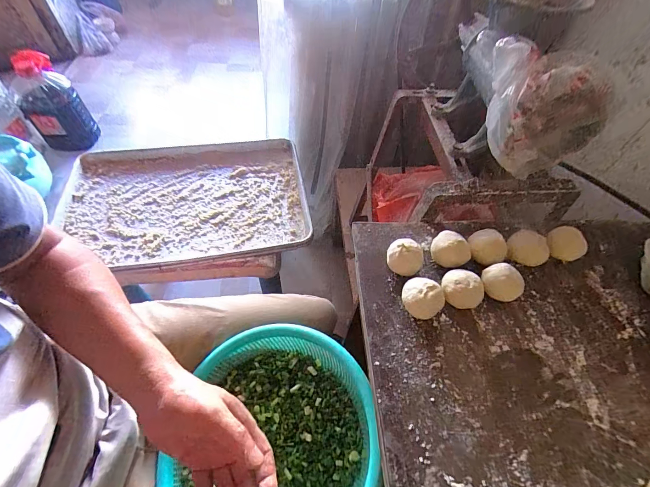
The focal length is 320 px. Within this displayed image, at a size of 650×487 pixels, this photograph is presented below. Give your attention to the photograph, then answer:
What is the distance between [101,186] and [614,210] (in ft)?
3.924

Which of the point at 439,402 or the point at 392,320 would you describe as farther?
the point at 392,320

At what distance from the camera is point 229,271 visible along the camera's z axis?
805mm

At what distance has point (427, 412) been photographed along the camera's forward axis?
13.11 inches

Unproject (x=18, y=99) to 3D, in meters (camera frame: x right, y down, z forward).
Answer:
(-1.588, -0.747, 1.633)

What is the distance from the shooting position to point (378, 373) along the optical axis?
35.4 centimetres

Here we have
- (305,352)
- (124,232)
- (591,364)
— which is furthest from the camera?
(124,232)

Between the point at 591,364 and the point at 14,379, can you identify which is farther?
the point at 591,364

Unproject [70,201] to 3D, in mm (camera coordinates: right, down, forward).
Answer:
(-688, -114, 850)

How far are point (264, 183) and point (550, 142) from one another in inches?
28.25

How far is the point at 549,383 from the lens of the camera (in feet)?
1.176

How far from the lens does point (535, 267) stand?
0.439 m

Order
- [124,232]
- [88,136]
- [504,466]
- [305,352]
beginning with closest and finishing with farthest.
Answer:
[504,466] → [305,352] → [124,232] → [88,136]

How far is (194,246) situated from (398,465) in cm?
64.9

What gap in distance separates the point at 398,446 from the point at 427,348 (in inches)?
4.28

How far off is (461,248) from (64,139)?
2125mm

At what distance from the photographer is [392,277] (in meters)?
0.426

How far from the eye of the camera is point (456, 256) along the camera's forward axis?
0.415 meters

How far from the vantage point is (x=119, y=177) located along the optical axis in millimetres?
944

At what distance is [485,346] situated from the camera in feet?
1.243

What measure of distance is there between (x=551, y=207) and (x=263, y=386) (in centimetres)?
52.6

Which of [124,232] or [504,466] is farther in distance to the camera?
[124,232]

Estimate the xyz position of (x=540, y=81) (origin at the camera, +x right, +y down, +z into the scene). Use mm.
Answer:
(238, -179, 349)
